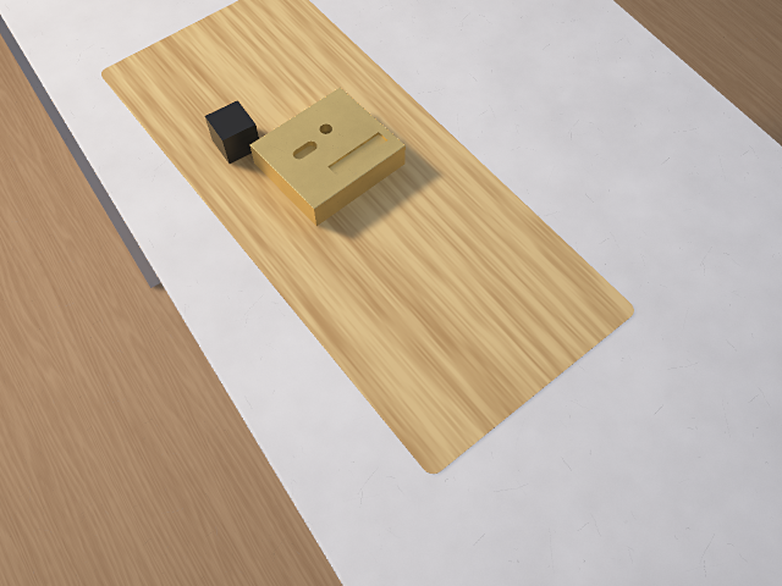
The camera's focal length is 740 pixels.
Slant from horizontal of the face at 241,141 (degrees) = 90
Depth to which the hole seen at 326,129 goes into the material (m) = 0.01
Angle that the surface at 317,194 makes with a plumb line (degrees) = 90
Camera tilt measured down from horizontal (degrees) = 62
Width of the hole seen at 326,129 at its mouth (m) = 0.01
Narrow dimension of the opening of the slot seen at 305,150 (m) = 0.01
